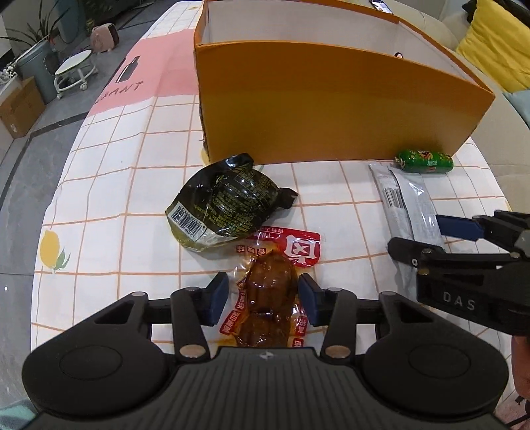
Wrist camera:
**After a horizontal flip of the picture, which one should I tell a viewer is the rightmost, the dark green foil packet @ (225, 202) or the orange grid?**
the orange grid

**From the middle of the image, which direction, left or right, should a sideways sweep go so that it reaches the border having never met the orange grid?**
right

